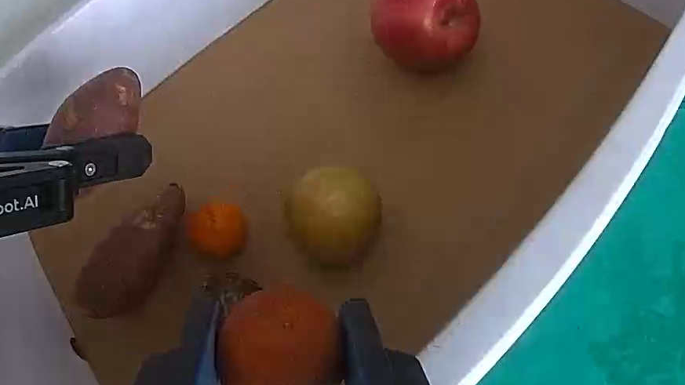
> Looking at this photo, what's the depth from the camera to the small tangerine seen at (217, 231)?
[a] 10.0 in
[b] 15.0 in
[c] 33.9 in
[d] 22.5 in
a
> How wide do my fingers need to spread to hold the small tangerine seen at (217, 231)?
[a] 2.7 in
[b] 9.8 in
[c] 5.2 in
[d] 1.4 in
d
